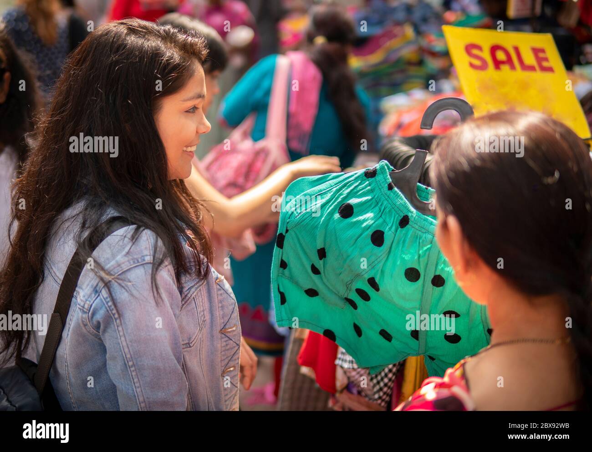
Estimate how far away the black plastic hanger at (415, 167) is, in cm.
132.9
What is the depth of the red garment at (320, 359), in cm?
184.0
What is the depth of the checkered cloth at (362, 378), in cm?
173.6
